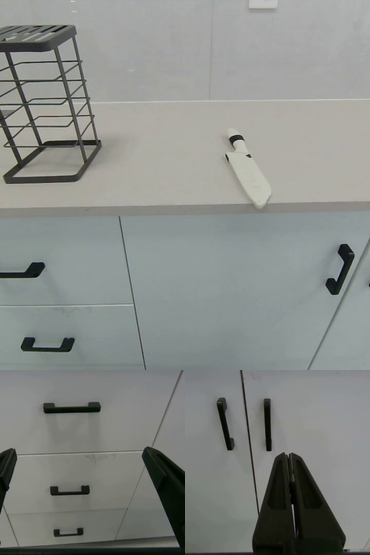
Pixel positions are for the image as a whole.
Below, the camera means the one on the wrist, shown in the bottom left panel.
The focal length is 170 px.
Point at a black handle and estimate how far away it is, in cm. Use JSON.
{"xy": [72, 407], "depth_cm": 29.9}
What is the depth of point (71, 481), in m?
0.44
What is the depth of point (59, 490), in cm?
45.8
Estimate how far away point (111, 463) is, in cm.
41.7
